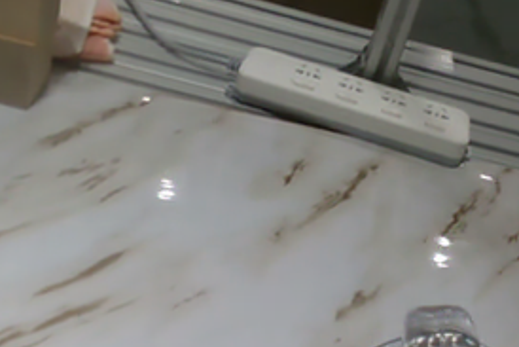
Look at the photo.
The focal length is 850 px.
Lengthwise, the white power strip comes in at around 22 centimetres.
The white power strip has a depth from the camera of 78 centimetres.
